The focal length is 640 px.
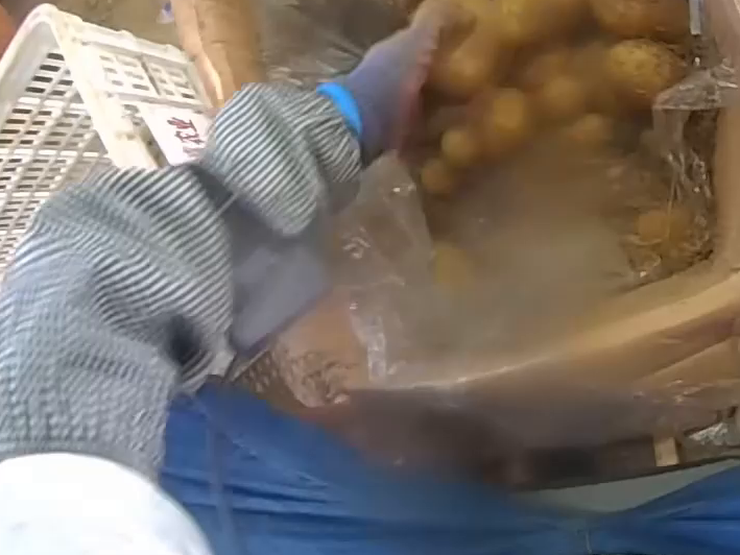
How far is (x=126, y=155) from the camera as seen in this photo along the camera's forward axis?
0.501 m

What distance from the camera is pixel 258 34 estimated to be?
527 millimetres

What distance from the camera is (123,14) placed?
881 mm

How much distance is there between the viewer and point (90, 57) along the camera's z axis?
0.534m

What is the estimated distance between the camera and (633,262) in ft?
1.703

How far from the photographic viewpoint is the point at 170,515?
23.5 cm

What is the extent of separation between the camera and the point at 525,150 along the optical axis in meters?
0.571

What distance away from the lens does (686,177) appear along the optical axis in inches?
19.41

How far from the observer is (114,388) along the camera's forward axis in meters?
0.250
